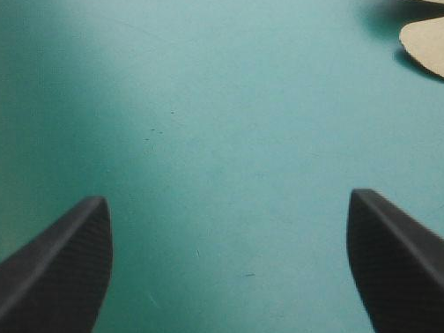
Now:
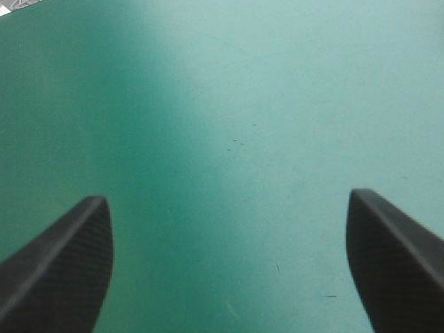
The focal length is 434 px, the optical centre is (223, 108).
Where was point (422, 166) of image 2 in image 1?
[331, 142]
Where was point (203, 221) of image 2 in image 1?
[121, 214]
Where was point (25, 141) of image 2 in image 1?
out of view
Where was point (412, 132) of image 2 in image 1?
[322, 111]
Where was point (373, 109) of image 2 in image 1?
[285, 91]
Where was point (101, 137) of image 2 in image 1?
[8, 135]
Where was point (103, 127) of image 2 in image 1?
[10, 123]
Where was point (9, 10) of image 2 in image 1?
out of view
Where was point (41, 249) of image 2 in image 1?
on the gripper
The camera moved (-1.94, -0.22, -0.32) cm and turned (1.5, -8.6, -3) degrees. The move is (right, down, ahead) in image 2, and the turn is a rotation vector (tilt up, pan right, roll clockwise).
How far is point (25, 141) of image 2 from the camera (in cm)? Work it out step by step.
In image 1: out of view, so can't triangulate
Estimated depth ≈ 55.1 cm
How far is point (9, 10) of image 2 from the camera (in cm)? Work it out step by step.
In image 1: out of view, so can't triangulate
Estimated depth ≈ 223.0 cm
